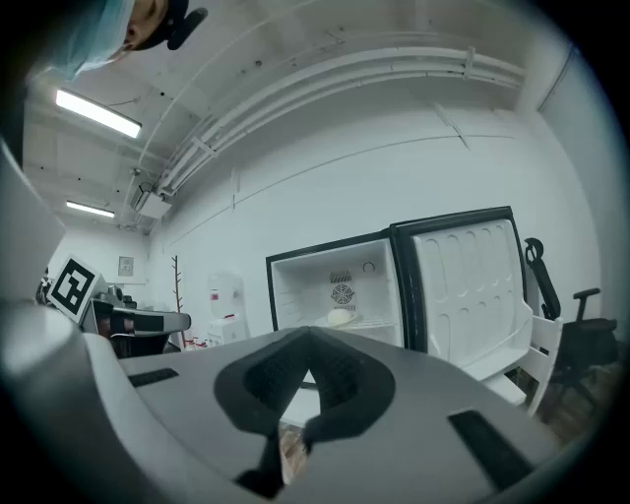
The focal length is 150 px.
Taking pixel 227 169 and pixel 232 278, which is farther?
pixel 227 169

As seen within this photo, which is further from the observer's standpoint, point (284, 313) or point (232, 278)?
point (232, 278)

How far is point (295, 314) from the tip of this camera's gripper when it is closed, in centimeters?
49.4

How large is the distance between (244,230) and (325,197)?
849mm

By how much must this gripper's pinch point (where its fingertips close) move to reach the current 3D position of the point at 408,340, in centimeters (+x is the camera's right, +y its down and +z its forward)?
(23.6, 15.4, 18.3)

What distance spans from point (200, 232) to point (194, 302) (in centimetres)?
93.9

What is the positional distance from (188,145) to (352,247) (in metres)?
2.103

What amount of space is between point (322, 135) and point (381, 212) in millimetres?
979

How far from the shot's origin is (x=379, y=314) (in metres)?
0.501

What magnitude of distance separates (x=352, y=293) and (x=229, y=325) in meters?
1.201

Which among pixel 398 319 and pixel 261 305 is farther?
pixel 261 305

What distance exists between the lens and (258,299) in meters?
1.239

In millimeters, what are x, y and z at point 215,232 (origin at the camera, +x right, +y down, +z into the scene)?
(-1165, -248, 1608)

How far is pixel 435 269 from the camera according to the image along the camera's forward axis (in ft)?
0.918

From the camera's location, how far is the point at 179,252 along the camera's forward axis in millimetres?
1977

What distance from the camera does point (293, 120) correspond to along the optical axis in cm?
136.9

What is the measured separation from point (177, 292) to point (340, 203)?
2.455 m

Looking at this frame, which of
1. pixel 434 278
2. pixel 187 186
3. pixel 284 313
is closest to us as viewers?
pixel 434 278

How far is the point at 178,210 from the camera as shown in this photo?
2.199 m

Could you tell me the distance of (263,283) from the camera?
4.007ft

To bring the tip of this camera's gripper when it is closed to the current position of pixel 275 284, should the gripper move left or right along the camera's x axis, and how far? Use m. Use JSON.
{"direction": "left", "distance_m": 0.116}

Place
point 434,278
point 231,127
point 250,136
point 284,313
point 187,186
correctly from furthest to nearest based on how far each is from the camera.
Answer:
point 187,186 → point 250,136 → point 231,127 → point 284,313 → point 434,278

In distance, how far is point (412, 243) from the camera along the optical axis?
30.0 cm

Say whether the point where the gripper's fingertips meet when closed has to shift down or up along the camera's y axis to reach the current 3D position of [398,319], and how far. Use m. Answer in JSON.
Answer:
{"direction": "down", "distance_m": 0.119}

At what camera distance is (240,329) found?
4.162ft

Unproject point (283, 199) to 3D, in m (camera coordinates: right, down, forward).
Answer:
(-0.246, -0.478, 1.263)

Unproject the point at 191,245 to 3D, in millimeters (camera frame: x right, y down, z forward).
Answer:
(-1747, -113, 1822)
